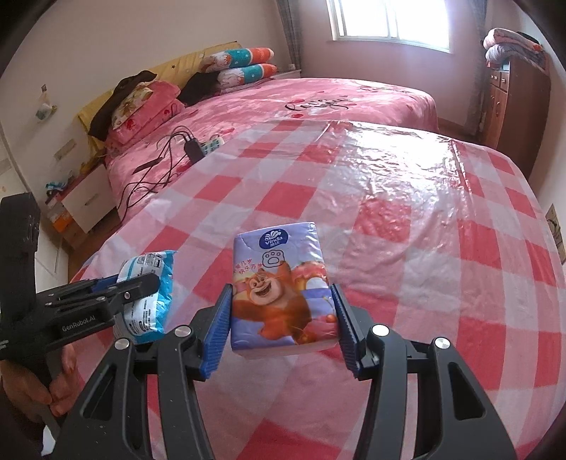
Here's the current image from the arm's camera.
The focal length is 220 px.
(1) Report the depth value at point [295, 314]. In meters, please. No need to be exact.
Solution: Roughly 0.10 meters
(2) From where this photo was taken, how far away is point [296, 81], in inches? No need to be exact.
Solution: Roughly 59 inches
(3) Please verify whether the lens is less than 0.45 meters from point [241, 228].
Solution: Yes
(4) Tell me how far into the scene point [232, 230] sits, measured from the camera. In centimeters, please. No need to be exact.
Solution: Roughly 23 centimeters
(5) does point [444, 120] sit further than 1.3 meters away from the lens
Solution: Yes
